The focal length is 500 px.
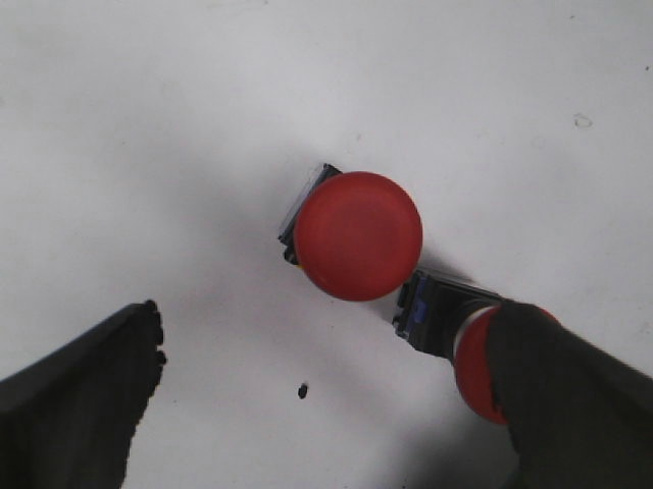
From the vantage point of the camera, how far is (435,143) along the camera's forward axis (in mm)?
225

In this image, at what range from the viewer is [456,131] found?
0.226 m

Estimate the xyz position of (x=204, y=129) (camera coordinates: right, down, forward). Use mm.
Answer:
(-52, -39, 211)

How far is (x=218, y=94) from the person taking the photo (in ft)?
0.691

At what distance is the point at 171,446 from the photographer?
218 mm

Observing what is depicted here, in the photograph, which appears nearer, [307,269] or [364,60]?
[307,269]

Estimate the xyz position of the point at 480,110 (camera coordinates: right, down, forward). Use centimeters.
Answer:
(6.9, -5.0, 22.7)

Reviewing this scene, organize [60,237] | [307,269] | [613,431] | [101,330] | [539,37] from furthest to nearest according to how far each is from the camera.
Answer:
1. [539,37]
2. [60,237]
3. [307,269]
4. [101,330]
5. [613,431]

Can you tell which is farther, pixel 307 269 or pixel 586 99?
pixel 586 99

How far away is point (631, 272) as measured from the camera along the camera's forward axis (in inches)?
9.58

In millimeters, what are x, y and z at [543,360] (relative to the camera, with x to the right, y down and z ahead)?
(38, 25, 89)

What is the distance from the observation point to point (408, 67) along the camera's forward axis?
8.70 inches

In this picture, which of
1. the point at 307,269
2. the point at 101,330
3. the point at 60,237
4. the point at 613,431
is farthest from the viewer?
the point at 60,237

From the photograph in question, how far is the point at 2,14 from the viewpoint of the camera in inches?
7.77

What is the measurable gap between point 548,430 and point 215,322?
0.515ft

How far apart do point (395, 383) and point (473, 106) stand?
0.431 ft

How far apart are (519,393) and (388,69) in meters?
0.158

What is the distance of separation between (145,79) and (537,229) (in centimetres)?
18.5

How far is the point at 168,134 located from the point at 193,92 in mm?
21

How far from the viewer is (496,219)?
0.760 ft

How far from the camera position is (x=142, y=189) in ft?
0.685

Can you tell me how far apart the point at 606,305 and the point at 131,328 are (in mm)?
226
